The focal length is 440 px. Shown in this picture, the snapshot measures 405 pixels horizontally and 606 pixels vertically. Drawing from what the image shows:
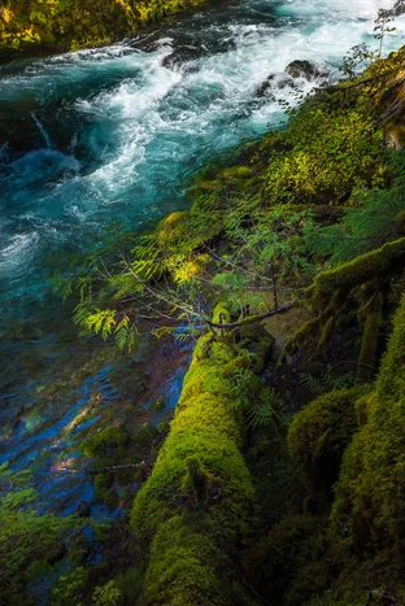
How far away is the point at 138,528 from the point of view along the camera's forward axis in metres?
3.26

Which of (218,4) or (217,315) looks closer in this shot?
(217,315)

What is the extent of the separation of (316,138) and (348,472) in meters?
5.69

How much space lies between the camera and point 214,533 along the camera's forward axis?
9.08 feet

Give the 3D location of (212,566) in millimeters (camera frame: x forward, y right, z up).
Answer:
(2549, 59, -1499)

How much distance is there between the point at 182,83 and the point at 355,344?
1145cm

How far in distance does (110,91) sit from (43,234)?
20.2 ft

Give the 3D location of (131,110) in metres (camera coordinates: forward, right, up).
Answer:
(11.82, -1.94, 5.28)

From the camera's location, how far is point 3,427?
5.44 meters

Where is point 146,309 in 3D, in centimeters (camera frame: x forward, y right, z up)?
(622, -79, -9)

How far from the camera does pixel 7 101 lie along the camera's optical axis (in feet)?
37.6

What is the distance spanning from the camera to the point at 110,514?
4.05 metres

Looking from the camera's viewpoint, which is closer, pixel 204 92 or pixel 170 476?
pixel 170 476

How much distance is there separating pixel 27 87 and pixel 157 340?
9985 mm

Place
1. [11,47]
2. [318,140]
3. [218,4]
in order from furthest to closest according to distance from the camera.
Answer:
[218,4] > [11,47] > [318,140]

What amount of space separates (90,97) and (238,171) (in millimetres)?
6438

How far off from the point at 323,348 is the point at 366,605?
2.22m

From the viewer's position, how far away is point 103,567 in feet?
11.3

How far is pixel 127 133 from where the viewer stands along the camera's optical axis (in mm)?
11127

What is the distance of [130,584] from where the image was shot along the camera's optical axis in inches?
116

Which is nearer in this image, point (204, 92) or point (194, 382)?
point (194, 382)

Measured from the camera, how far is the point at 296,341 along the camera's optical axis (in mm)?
3434

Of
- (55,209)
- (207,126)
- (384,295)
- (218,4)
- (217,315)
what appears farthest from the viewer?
(218,4)
